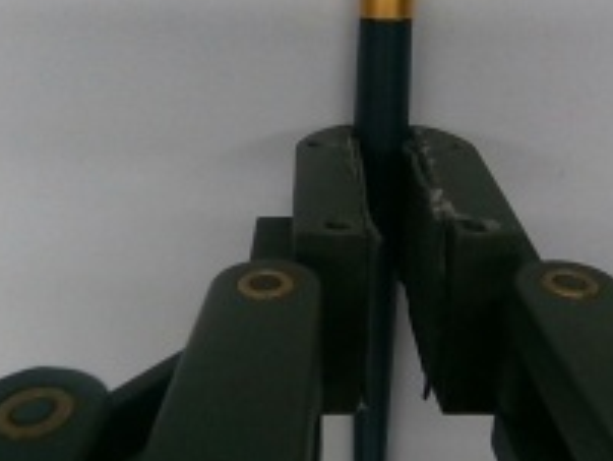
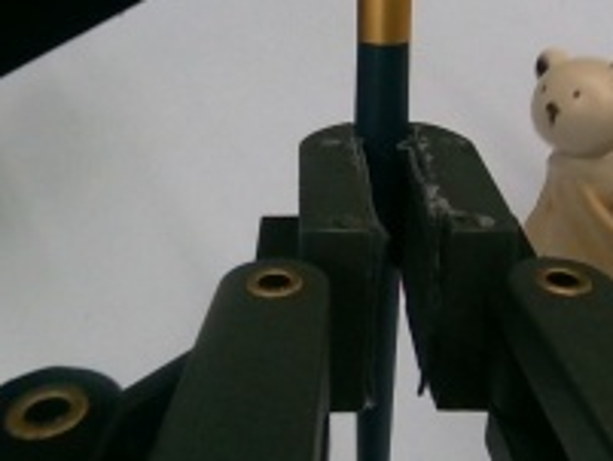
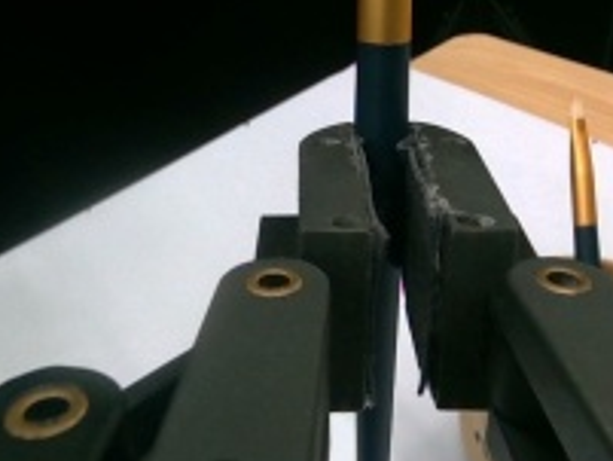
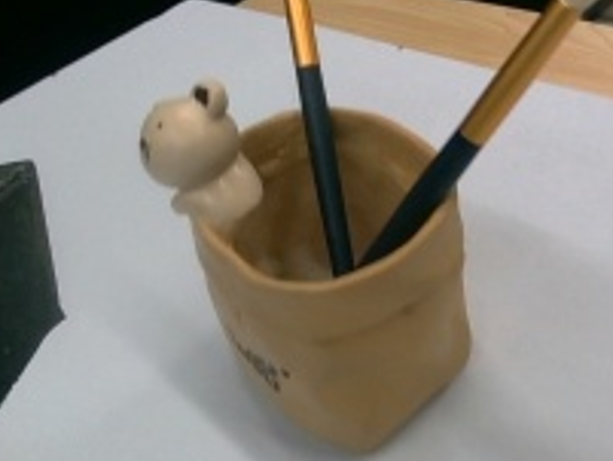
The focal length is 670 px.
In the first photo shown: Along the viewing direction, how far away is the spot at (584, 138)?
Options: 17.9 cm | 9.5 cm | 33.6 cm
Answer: 9.5 cm
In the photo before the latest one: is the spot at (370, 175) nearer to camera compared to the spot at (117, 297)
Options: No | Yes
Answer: Yes
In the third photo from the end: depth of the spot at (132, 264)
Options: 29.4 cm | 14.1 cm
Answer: 29.4 cm
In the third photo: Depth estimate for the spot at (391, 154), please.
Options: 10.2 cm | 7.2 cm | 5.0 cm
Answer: 10.2 cm
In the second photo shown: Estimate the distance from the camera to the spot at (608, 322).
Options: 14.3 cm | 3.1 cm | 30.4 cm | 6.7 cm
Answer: 6.7 cm
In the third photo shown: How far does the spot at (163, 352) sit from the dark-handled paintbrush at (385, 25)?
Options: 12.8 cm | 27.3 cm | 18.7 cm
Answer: 27.3 cm
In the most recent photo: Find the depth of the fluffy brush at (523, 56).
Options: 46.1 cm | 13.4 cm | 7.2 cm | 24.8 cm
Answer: 13.4 cm
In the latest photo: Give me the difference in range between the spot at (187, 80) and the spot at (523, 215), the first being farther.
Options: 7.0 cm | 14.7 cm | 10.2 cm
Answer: 14.7 cm
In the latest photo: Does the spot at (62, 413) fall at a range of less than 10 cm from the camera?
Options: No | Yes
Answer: No
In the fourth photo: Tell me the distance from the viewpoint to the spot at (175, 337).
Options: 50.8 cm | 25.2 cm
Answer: 25.2 cm
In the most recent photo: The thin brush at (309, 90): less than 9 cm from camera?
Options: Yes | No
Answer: No
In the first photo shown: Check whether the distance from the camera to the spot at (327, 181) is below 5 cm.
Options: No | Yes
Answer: No
